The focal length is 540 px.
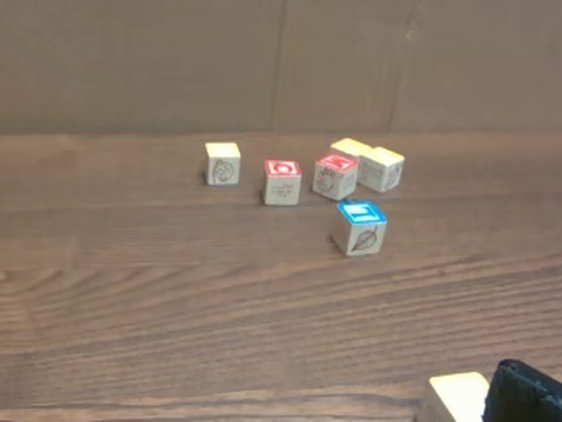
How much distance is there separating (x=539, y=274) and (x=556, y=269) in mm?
17

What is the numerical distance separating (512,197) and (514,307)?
0.18 meters

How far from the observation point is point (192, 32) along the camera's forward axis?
22.02 inches

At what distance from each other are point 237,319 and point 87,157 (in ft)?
0.89

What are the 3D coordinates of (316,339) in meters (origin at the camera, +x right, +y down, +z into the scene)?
(0.021, 0.080, 0.349)

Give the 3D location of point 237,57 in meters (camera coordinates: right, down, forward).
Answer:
(-0.048, -0.167, 0.585)

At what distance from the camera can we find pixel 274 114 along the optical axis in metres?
0.63

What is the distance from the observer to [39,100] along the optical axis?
55.6 cm

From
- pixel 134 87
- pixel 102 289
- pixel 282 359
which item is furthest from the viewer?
pixel 134 87

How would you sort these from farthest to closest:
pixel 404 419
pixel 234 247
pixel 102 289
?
1. pixel 234 247
2. pixel 102 289
3. pixel 404 419

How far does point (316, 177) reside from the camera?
510 mm

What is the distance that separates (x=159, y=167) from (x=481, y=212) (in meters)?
0.30

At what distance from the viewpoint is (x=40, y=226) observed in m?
0.42

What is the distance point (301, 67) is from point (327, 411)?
40.6 centimetres

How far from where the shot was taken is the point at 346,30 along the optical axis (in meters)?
0.60

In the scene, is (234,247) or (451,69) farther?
(451,69)

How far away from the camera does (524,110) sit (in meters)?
0.71

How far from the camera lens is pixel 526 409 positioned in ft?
0.28

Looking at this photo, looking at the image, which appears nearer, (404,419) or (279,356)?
(404,419)

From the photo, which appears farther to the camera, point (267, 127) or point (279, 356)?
point (267, 127)

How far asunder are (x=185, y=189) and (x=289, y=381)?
9.13 inches

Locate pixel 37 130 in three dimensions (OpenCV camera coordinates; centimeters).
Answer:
(-27.3, -9.0, 57.4)

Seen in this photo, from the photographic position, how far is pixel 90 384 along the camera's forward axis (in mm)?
292
